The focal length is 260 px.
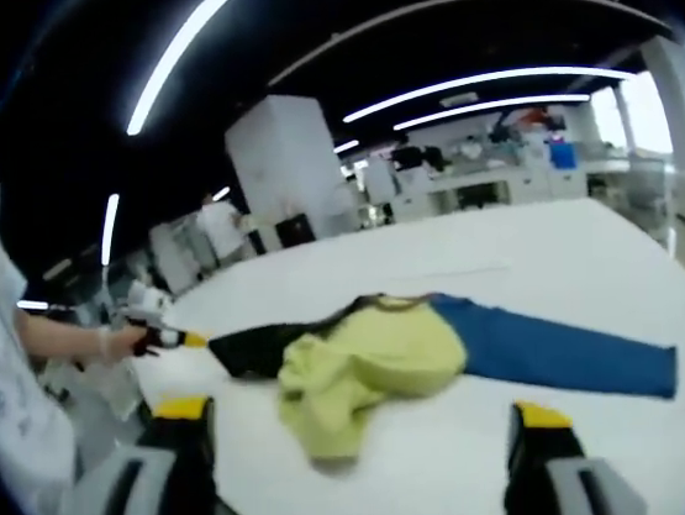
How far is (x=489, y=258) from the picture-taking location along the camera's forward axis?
555 millimetres

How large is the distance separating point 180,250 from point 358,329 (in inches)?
236.45

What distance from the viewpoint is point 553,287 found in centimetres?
34.7

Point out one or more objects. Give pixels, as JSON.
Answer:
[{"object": "garment", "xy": [377, 352]}]

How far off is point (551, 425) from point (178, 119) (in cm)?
399.1

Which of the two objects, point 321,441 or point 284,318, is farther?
point 284,318

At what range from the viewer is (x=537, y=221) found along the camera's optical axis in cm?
66.6

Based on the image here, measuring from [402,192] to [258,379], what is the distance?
2.482 m

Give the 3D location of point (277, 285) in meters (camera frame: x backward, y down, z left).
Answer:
(-0.953, 0.105, 0.248)

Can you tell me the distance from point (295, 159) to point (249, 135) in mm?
827

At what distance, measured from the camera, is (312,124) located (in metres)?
3.289

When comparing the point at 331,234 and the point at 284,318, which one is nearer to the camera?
the point at 284,318

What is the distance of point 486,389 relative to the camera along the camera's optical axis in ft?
0.772

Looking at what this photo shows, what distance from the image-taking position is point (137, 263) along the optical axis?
434.4 cm

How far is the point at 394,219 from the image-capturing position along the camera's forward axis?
2.922m

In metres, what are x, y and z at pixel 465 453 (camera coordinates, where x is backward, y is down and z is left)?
(-0.172, 0.184, -0.116)

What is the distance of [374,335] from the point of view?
42.3 cm

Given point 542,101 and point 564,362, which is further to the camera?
point 542,101
